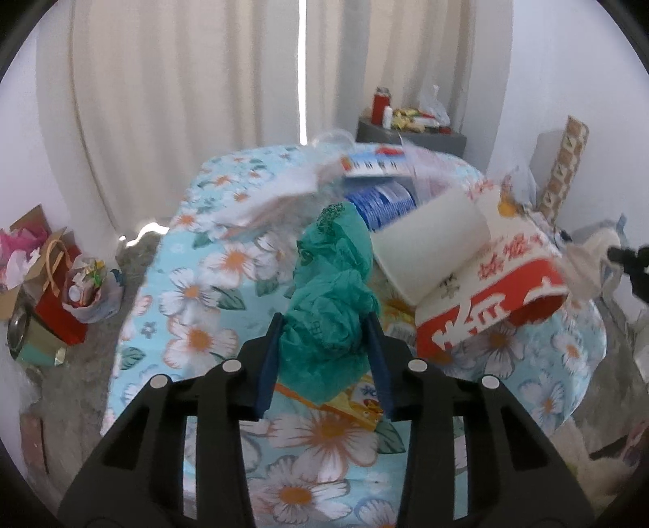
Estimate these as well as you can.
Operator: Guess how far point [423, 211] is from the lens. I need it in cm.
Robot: 17.8 centimeters.
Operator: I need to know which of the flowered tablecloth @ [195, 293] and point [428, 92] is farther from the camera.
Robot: Looks like point [428, 92].
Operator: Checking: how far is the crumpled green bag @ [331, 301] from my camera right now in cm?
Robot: That's 11.0 centimeters.
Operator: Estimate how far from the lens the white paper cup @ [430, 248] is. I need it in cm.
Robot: It's roughly 17.0 centimeters from the lens.
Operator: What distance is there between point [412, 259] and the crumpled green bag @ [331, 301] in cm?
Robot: About 8.7 centimeters.
